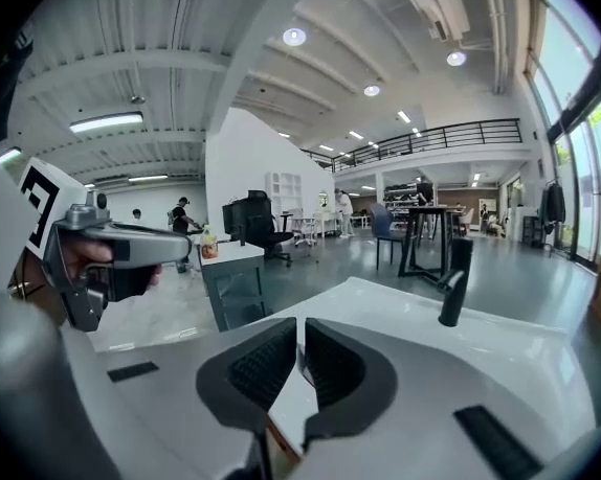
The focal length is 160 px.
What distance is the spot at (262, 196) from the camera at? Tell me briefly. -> Roughly 2.47 m from the viewpoint.
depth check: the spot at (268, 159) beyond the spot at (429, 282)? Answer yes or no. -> yes
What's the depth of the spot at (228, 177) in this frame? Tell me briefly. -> It's about 3.01 m away.
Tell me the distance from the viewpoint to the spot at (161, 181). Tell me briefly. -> The depth is 4.15 m.
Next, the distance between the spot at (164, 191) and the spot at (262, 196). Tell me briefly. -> They're about 4.44 m apart.
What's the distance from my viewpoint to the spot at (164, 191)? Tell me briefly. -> It's 4.28 m away.
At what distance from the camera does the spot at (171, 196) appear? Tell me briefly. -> Looks like 4.42 m.
